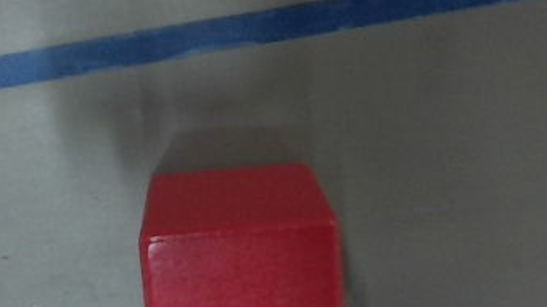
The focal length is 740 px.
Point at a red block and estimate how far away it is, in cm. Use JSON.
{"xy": [240, 248], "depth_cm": 16.1}
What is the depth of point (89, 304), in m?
0.217
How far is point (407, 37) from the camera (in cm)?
20.3
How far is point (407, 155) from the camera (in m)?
0.210
